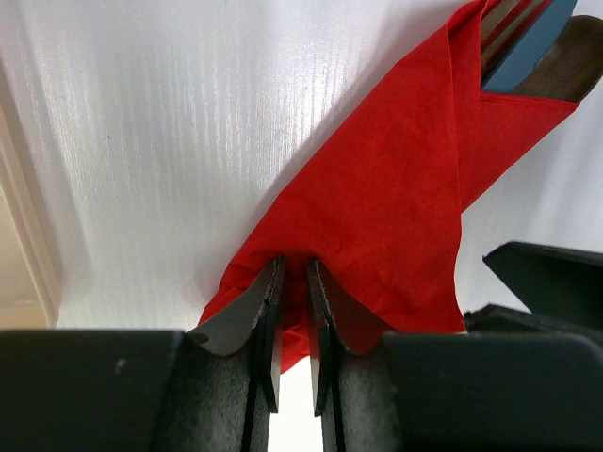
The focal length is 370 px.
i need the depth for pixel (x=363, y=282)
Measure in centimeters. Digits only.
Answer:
14.9
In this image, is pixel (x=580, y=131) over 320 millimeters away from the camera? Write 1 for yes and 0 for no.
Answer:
0
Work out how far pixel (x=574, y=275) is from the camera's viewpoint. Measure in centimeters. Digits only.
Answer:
13.5
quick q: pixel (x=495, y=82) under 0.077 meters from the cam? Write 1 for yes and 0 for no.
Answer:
0
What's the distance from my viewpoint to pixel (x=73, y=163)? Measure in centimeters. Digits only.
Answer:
12.6
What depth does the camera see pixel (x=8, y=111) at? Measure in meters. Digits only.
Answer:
0.115
